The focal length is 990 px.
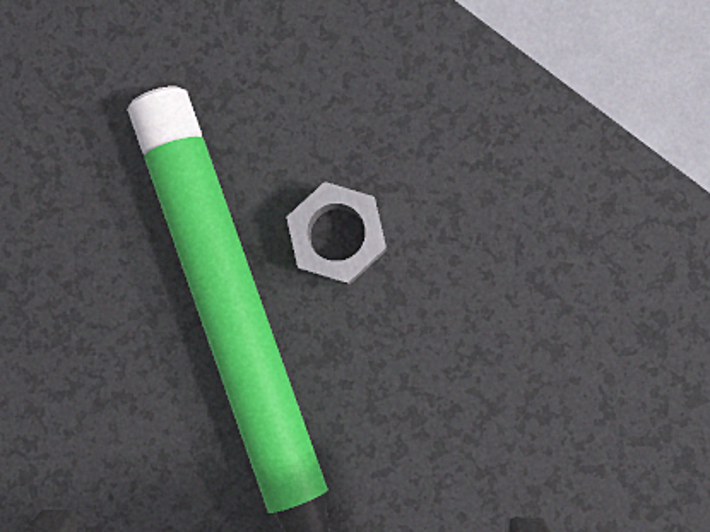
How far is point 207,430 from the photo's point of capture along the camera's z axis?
21.9 cm

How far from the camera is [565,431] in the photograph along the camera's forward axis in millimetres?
216

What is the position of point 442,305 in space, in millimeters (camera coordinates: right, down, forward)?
(19, 9, 219)

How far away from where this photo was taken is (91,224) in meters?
0.222

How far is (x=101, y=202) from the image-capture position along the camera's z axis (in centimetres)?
22.2

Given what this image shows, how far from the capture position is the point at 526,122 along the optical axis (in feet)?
0.725

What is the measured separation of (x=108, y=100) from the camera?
0.735ft

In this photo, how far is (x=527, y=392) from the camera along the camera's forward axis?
217 millimetres

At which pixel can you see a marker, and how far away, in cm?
(238, 331), 20.6 cm

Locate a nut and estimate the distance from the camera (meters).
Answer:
(320,206), 0.211 meters

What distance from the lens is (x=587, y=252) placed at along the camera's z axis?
0.718 ft
